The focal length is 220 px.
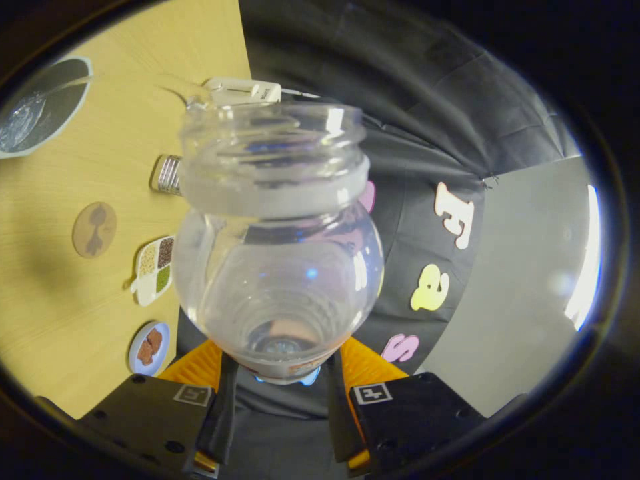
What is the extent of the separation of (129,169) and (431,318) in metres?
1.16

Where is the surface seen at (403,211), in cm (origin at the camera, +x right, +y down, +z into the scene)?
(35.1, -13.8, 86.1)

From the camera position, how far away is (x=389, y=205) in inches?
33.51

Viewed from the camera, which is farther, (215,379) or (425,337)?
(425,337)

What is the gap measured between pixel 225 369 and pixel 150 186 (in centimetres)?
37.3

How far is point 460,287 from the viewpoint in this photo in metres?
0.91

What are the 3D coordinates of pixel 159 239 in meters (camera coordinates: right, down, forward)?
(-0.312, -0.006, 0.347)

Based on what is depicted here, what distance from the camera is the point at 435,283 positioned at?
0.87 metres

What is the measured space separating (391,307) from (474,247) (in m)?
0.60

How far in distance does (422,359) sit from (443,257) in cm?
58.4

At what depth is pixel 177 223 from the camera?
42.5cm

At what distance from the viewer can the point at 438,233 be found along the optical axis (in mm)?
888

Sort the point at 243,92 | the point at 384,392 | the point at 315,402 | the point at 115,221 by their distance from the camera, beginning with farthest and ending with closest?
the point at 315,402
the point at 243,92
the point at 115,221
the point at 384,392

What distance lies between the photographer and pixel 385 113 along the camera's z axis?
822 millimetres

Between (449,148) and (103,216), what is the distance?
135.0 cm

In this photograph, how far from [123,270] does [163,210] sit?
0.547 ft

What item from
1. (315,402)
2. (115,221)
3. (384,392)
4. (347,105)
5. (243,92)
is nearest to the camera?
(384,392)

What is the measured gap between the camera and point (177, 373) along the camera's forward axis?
6.6 cm

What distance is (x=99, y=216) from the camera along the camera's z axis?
0.18 m

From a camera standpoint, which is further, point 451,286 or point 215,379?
point 451,286

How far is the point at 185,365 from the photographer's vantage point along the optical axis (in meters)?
0.07

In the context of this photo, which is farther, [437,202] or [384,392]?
[437,202]

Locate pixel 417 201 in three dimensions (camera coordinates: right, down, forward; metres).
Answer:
(0.428, -0.191, 0.880)
